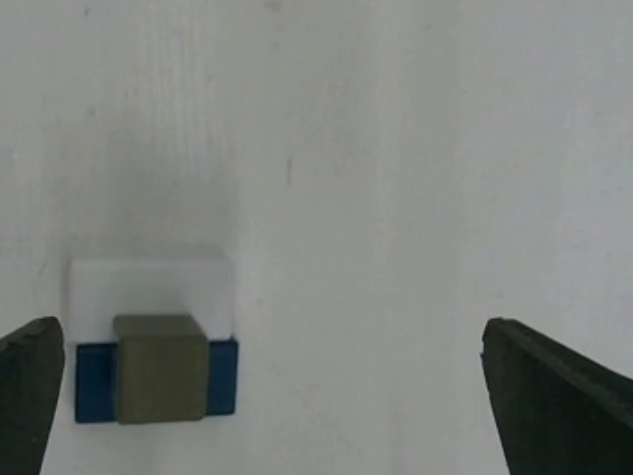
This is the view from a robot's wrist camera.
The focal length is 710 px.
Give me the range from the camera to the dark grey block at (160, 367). ~23.0 cm
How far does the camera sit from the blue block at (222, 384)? ~26.4 cm
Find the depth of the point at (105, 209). ~25.1 cm
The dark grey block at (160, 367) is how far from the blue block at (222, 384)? ~3.9 cm
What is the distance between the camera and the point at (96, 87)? ~24.3 cm
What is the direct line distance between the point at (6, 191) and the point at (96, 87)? ~4.7 cm
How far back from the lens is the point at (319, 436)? ~29.6 cm
